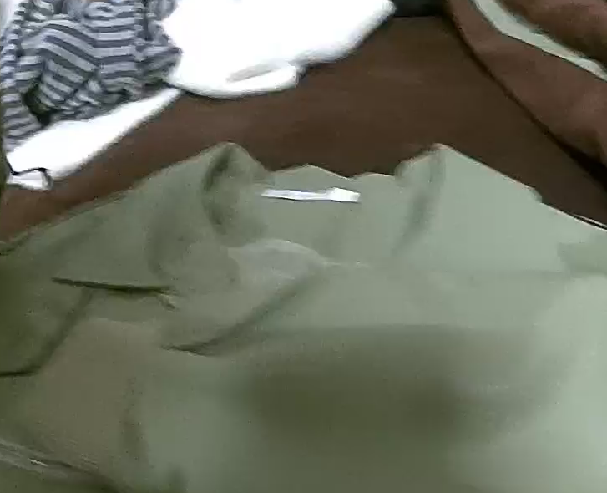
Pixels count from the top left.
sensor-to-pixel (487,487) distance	0.171 m
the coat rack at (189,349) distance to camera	No coat rack visible
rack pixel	No rack in view
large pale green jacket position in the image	(378,418)
